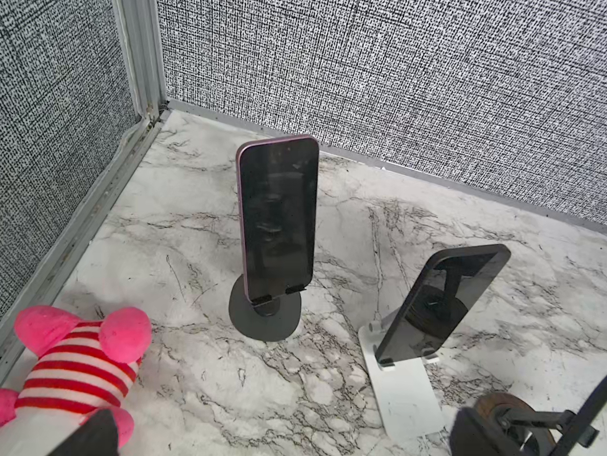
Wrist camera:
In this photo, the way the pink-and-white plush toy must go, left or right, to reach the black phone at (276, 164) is right.
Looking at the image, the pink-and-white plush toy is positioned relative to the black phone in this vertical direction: down.
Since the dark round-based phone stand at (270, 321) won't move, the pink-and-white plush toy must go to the right in the image to meet it.
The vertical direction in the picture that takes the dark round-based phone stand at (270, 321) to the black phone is up.
